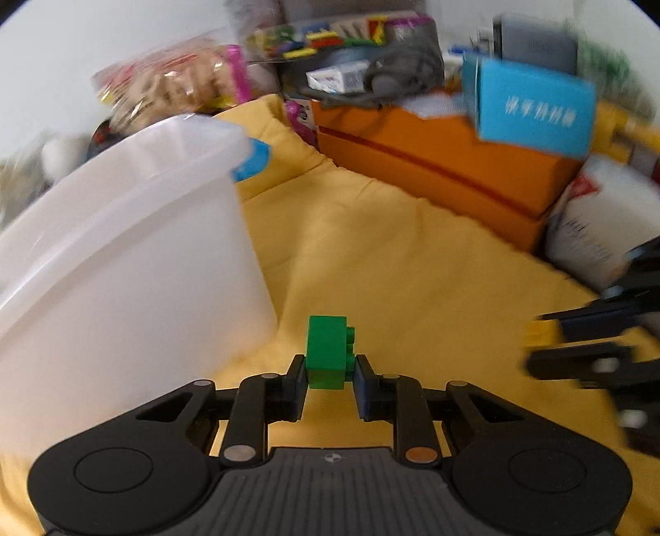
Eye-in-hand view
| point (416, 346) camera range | 19 centimetres. |
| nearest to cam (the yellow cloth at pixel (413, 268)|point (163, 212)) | Point (163, 212). |
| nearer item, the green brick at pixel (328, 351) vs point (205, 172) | Point (205, 172). |
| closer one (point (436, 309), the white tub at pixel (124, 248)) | The white tub at pixel (124, 248). |
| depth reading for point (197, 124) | 17 centimetres. |
